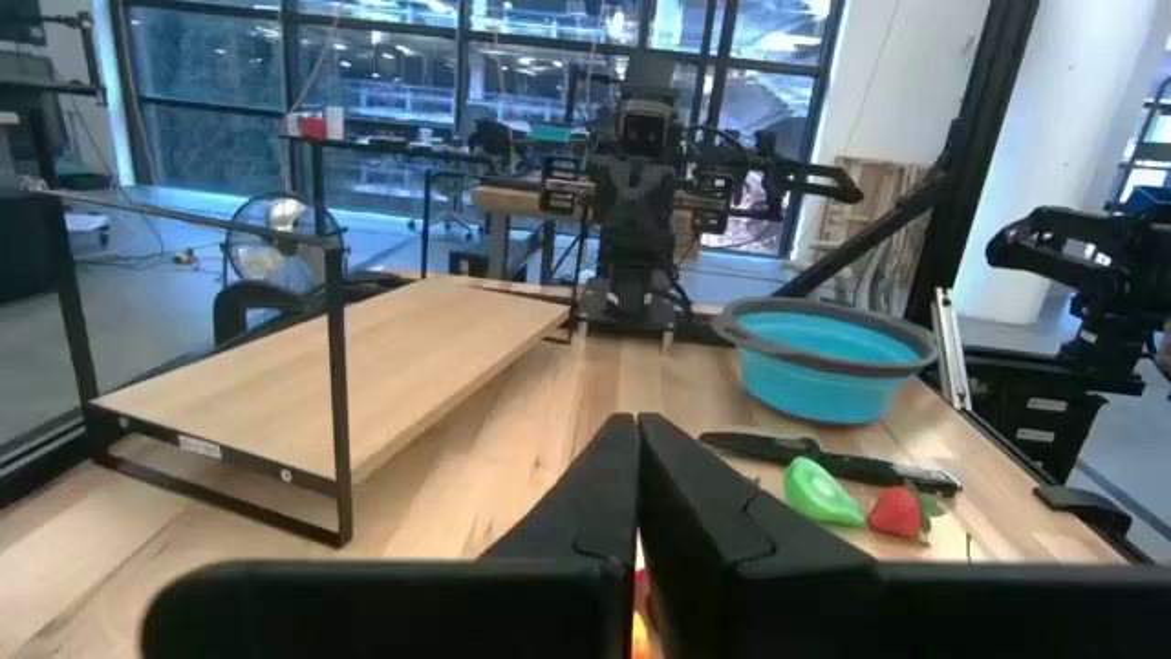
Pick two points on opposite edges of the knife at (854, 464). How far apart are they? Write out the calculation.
True span ≈ 19.9 cm
Edge pixels: (712, 432), (960, 488)
Span in the image = sqrt((960 - 712)^2 + (488 - 432)^2) = 254 px
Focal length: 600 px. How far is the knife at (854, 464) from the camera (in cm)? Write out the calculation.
Distance = focal length * true span / span in the image = 600 * 19.9 / 254 = 47.0 cm
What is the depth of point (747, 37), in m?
3.655
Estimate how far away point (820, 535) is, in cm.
6.3
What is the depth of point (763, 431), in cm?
55.2
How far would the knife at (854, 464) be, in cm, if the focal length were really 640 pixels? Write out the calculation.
Distance = focal length * true span / span in the image = 640 * 19.9 / 254 = 50.1 cm
